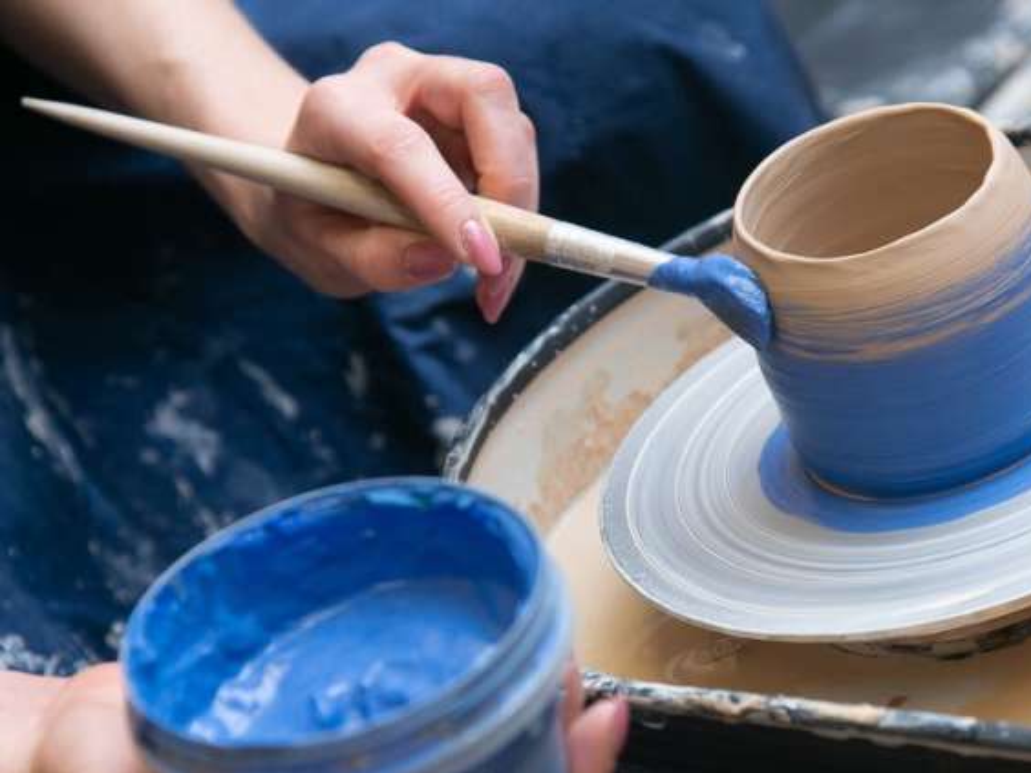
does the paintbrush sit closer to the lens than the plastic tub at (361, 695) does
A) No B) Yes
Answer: A
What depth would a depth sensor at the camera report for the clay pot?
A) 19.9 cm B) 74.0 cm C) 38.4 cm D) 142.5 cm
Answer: B
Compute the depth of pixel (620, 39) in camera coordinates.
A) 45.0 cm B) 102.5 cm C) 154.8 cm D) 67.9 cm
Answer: B
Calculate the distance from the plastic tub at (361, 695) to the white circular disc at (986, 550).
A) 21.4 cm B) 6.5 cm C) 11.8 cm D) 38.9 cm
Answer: A
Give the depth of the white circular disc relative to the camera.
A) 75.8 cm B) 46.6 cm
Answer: A
